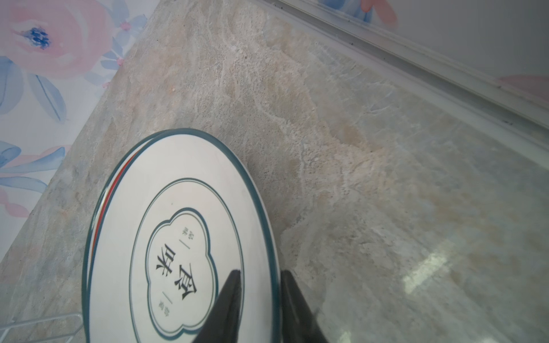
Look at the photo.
How deep is the top plate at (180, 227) relative to the fingertips, in the gripper's pointing direction (centimetres)? Roughly is fine.
6 cm

Please report the left/right offset of the top plate from the gripper. Use centimetres. Roughly is fine.
left by 6 cm

